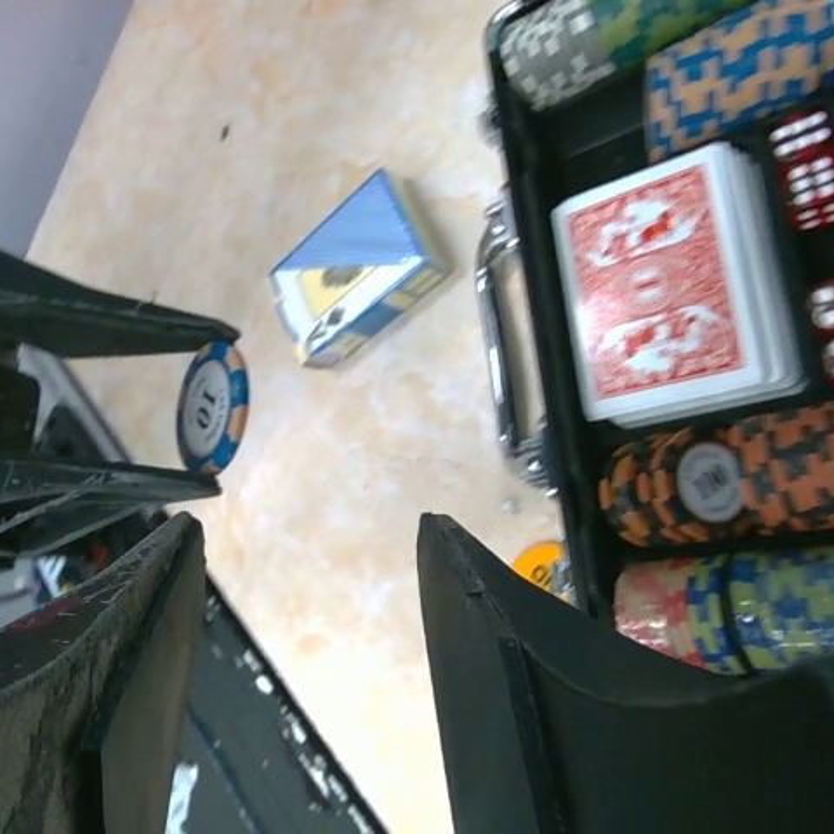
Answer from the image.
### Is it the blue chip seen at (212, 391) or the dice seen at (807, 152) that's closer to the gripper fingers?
blue chip

